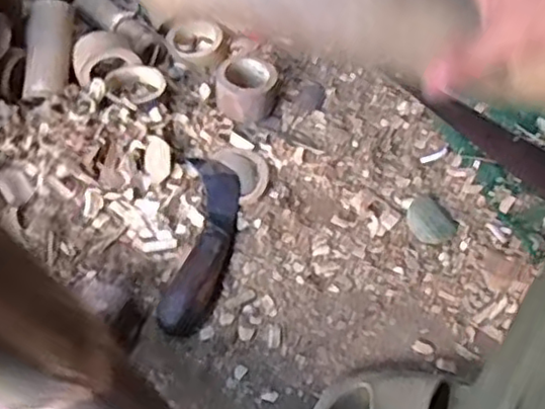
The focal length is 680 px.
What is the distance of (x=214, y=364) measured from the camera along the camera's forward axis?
28.65 inches

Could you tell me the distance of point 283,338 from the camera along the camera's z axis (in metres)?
0.736

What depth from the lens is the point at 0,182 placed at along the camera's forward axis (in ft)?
2.680

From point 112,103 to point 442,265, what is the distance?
1.451 ft

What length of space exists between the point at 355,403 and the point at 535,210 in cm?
32.4

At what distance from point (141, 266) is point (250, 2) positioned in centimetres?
45.4

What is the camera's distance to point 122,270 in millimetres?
796

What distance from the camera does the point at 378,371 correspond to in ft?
2.313

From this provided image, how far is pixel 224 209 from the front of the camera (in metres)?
0.808

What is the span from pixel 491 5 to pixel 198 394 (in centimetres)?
49.9

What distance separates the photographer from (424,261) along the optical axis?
77.8cm

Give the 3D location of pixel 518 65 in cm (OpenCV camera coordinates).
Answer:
(14.4, -8.1, 37.6)

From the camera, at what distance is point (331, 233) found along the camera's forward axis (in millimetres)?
803

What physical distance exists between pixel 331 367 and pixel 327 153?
273 mm

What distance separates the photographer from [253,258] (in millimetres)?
793

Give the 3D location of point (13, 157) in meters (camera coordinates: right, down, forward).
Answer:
(-0.294, -0.057, 0.827)

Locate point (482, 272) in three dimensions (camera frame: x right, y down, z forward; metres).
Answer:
(0.244, 0.078, 0.763)

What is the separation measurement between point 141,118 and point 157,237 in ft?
0.496
